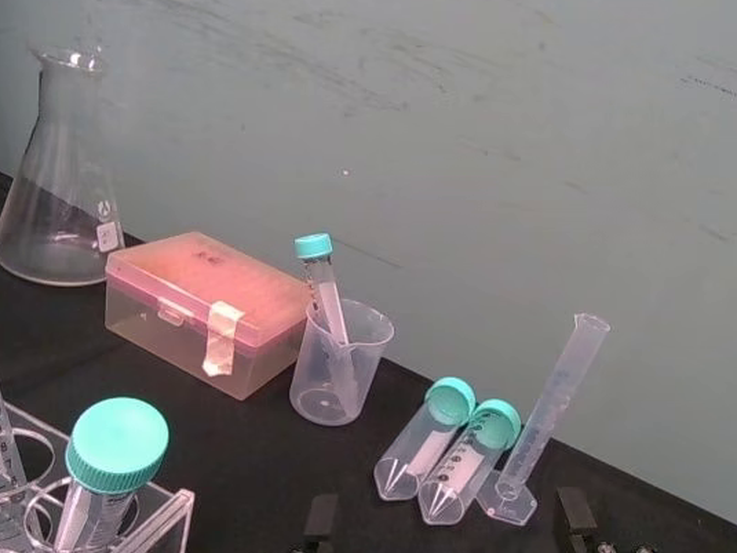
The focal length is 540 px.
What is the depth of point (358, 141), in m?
0.66
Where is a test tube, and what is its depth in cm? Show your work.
Position in the image: (415, 451)
Edges: (382, 498), (464, 382)
Size in the image = sqrt((464 - 382)^2 + (498 - 382)^2) = 142 px
Physical size ≈ 8.4 cm
Depth = focal length * physical size / size in the image = 540 * 8.4 / 142 = 31.9 cm
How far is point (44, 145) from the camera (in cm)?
35.6
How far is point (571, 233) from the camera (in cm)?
61.2
